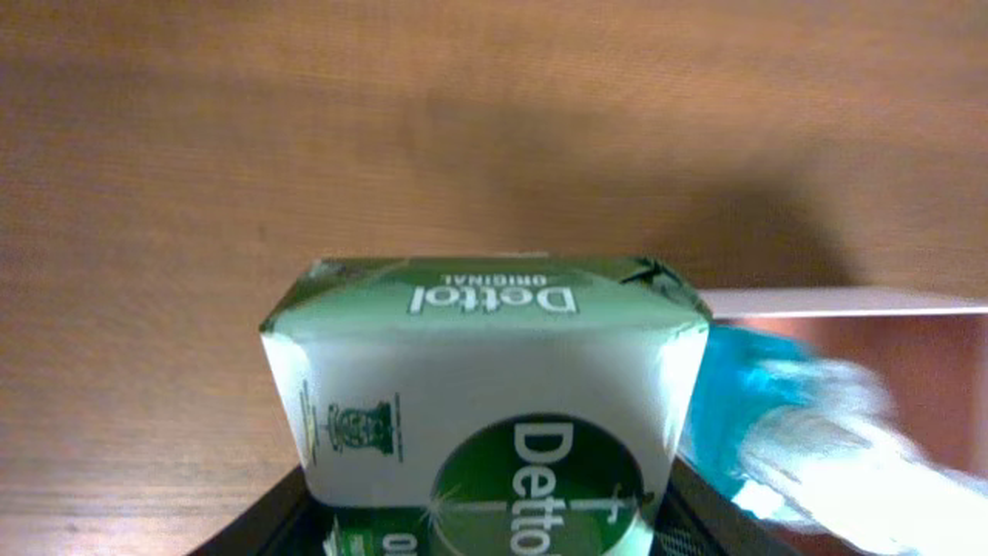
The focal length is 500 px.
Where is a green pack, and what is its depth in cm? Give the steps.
Position in the image: (485, 377)
Opposite edges: (284, 406), (687, 406)
Apparent size = 687 − 284 = 403 px
Real size ≈ 5.1 cm
Distance from the camera = focal length × real size / apparent size = 500 × 5.1 / 403 = 6.3 cm
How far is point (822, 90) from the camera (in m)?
0.327
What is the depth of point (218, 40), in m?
0.289
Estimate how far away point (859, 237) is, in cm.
33.8
